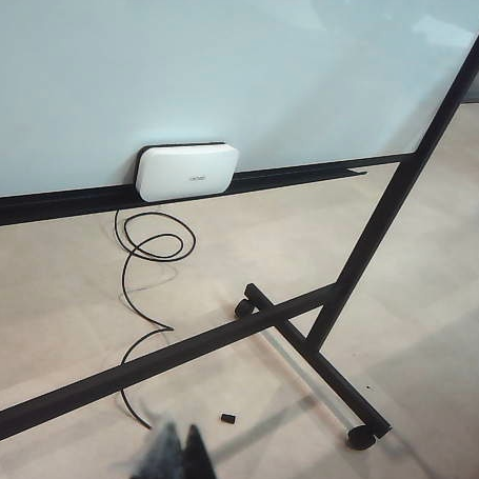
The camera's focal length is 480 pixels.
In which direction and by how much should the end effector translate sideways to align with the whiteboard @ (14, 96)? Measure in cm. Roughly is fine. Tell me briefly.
For the whiteboard: 17 centimetres to the left.
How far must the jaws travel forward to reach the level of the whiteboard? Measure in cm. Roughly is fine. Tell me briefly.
35 centimetres ahead.
